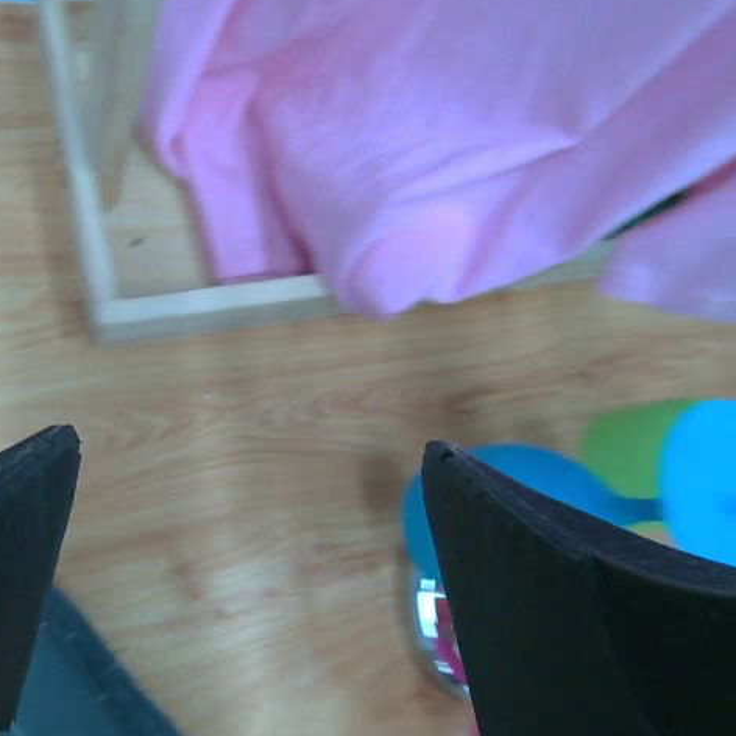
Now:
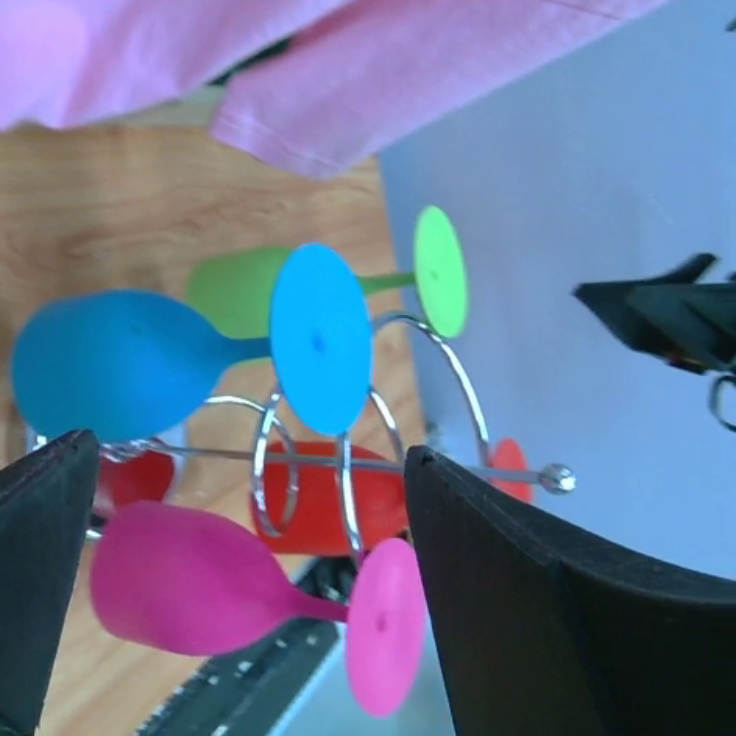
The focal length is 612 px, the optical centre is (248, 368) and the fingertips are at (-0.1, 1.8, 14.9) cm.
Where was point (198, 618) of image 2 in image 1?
out of view
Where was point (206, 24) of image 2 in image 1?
[588, 195]
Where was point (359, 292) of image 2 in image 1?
out of view
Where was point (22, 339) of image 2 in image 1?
[411, 487]
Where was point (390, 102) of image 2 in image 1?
out of view
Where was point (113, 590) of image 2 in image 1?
out of view
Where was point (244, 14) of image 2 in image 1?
[631, 178]
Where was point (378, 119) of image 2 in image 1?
out of view
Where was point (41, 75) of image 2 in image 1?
[435, 264]
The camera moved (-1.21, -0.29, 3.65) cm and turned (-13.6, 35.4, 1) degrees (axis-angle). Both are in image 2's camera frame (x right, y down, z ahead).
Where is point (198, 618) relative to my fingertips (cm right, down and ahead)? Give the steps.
Match in image 1: out of view, so can't triangulate
Depth by eye: about 30.8 cm
Right of the camera = (x - centre x) * depth / focal length = (198 - 248) * 30.8 / 612 = -2.5 cm
Down from the camera = (y - centre y) * depth / focal length = (618 - 368) * 30.8 / 612 = 12.6 cm
Offset = (right, down, depth) - fingertips = (-2.5, 12.6, 30.8) - (-0.1, 1.8, 14.9) = (-2.4, 10.8, 15.9) cm
Between the fingers? no
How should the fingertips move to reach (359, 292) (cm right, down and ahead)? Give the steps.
Match in image 1: out of view, so can't triangulate
Depth by eye: about 26.6 cm
Right of the camera = (x - centre x) * depth / focal length = (359 - 248) * 26.6 / 612 = 4.8 cm
Down from the camera = (y - centre y) * depth / focal length = (292 - 368) * 26.6 / 612 = -3.3 cm
Offset = (right, down, depth) - fingertips = (4.8, -3.3, 26.6) - (-0.1, 1.8, 14.9) = (4.9, -5.1, 11.7) cm
Between the fingers? no
